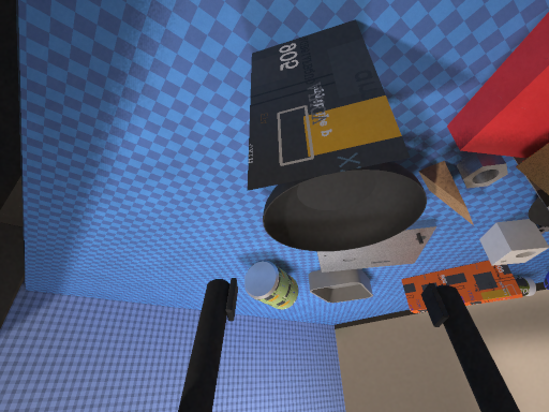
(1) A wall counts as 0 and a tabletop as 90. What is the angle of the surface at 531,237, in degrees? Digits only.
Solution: 0
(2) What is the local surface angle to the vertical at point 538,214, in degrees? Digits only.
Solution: 70
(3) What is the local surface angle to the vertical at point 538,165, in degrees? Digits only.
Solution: 29
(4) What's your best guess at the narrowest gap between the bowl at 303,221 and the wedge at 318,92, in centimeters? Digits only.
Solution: 6
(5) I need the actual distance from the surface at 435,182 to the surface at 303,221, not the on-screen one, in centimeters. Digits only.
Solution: 16
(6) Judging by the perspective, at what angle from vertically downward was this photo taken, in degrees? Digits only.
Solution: 57
